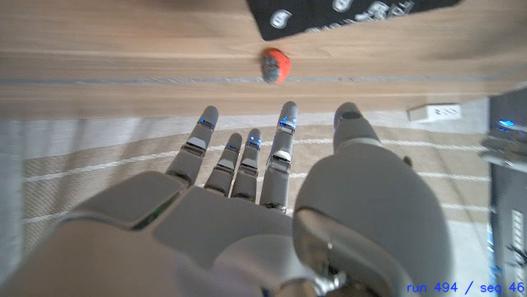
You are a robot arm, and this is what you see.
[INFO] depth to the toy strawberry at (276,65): 26 centimeters
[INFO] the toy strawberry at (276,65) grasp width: 5 centimeters
